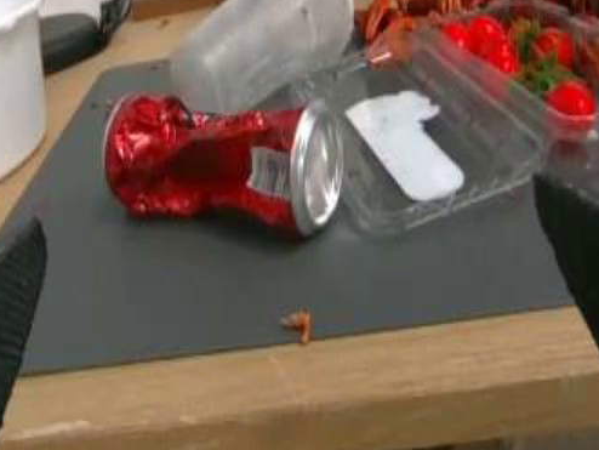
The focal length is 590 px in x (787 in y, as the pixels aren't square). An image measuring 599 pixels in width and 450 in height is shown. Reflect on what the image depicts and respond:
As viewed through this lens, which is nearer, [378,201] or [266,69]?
[378,201]

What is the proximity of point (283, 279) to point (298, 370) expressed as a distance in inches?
2.12

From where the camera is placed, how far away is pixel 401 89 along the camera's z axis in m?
0.442

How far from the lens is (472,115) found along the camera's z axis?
377 millimetres

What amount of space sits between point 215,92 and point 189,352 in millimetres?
190

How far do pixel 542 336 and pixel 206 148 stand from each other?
177 mm

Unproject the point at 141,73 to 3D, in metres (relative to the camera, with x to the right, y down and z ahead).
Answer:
(-0.163, -0.116, 0.582)

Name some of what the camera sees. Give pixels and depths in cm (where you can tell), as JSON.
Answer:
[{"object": "crushed red can", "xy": [223, 167], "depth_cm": 32.5}, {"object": "clear plastic cup", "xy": [266, 23]}]

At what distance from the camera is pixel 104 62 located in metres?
0.636

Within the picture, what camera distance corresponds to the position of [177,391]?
248 millimetres

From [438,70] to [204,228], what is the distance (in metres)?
0.193

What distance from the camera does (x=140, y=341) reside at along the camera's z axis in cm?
27.3

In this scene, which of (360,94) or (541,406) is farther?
(360,94)

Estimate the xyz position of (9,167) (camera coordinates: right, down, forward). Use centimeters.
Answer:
(-22.5, -3.2, 43.2)

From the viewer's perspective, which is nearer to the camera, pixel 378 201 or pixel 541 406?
pixel 541 406

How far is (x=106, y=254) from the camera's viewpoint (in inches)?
13.08

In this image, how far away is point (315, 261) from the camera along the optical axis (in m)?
0.305

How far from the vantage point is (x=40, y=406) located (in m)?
0.248
